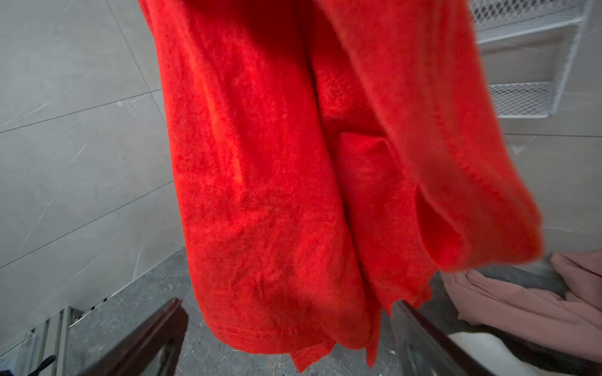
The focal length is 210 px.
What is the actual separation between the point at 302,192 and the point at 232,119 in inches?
2.43

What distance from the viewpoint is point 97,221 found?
0.600 m

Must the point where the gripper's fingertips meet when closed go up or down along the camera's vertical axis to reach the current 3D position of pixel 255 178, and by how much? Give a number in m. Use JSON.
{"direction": "up", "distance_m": 0.056}

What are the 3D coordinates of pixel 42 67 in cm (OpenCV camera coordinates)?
(-56.4, -25.8, 48.0)

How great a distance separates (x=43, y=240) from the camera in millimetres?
536

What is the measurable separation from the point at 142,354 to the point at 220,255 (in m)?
0.083

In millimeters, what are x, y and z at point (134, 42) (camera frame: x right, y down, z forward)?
(-421, -374, 576)

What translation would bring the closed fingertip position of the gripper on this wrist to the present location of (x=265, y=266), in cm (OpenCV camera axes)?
(-1.6, 0.4, 5.9)

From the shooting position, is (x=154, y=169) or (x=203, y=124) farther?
(x=154, y=169)

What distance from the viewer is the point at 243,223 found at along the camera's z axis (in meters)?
0.144

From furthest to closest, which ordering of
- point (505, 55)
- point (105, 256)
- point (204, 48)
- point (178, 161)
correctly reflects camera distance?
point (105, 256)
point (505, 55)
point (178, 161)
point (204, 48)

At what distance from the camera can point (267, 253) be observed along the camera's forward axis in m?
0.152

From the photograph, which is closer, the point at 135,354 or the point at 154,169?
the point at 135,354

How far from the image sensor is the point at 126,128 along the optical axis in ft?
1.973

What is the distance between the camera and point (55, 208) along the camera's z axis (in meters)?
0.540

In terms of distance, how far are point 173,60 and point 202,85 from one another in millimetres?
20

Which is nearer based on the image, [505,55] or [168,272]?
[505,55]

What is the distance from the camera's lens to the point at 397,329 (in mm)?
91

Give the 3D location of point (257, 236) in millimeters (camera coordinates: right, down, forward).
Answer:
(-22, 32, 148)

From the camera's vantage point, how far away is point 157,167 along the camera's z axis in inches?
26.39

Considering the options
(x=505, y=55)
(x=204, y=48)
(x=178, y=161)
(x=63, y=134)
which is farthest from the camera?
(x=63, y=134)

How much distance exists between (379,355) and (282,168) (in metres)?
0.354

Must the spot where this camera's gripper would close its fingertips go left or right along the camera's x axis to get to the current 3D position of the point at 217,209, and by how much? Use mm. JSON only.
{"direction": "left", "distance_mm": 47}

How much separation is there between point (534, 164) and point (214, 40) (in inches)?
19.01

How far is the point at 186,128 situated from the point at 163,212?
689 millimetres

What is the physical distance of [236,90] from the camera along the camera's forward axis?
11.9cm

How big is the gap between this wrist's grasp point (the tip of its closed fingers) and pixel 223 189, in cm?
7.9
